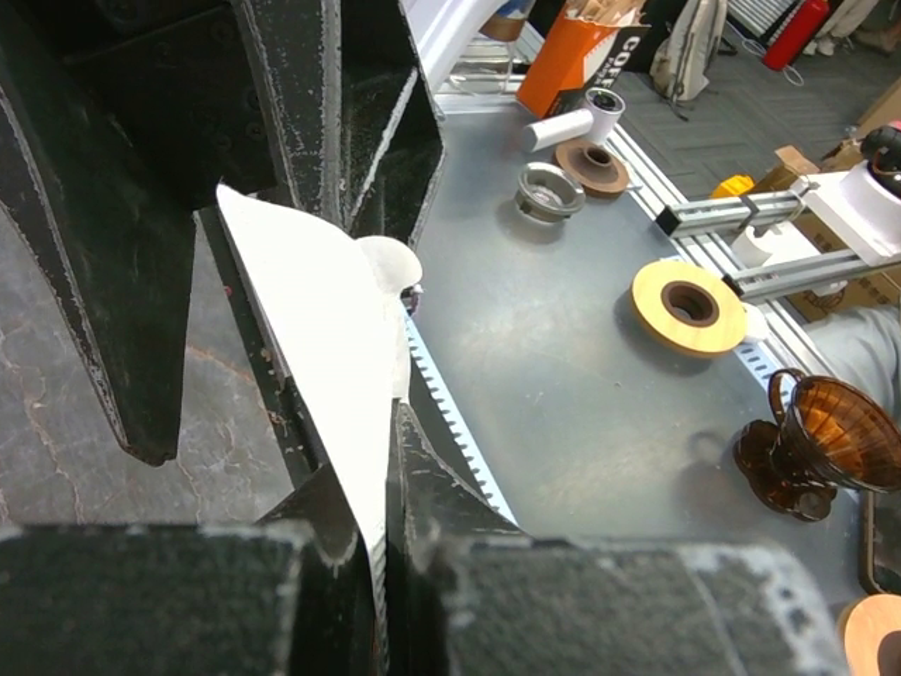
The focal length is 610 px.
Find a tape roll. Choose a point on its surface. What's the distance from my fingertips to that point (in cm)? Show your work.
Where the fingertips would meet: at (386, 415), depth ≈ 14.9 cm
Tape roll: at (689, 309), depth ≈ 63.5 cm
Forward = object depth − fingertip depth = 63.5 − 14.9 = 48.6 cm
Right of the fingertips ≈ 31.1 cm
Down from the fingertips ≈ -5.0 cm
Distance = √(forward² + right² + down²) = √(48.6² + 31.1² + (-5.0)²) = 57.9 cm
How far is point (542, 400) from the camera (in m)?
0.535
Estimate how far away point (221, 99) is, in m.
0.145
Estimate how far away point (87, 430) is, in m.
0.421
